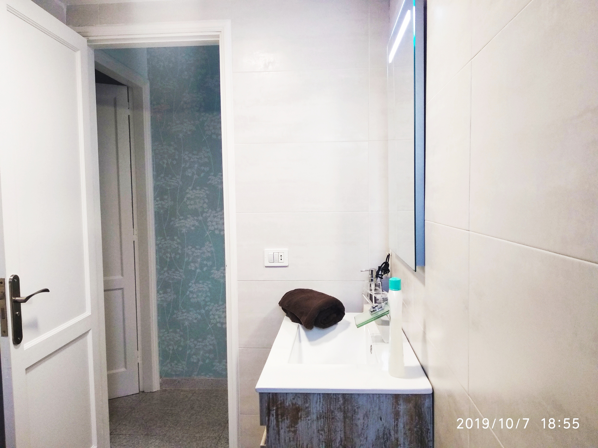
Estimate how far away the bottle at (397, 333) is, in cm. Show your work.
Opposite edges: (396, 277), (396, 377)
Real size ≈ 27.9 cm
Size in the image = 377 - 277 = 100 px
Focal length ≈ 450 px
Distance from the camera = focal length · real size / size in the image = 450 · 27.9 / 100 = 125.5 cm
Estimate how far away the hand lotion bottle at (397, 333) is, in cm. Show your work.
Opposite edges: (395, 276), (396, 377)
Real size ≈ 28.1 cm
Size in the image = √((396 - 395)² + (377 - 276)²) = 101 px
Distance from the camera = focal length · real size / size in the image = 450 · 28.1 / 101 = 125.2 cm
